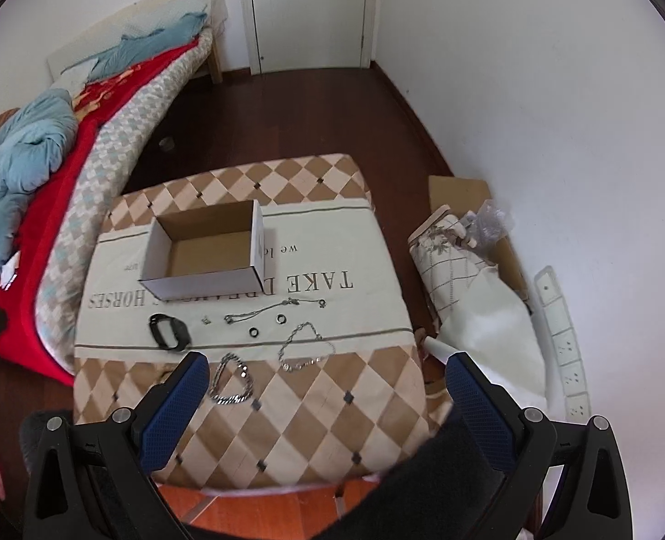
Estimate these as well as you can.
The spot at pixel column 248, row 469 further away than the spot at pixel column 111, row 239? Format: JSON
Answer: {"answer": false}
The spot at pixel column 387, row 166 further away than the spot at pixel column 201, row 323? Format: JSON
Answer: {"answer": true}
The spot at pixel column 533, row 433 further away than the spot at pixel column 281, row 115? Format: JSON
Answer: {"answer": false}
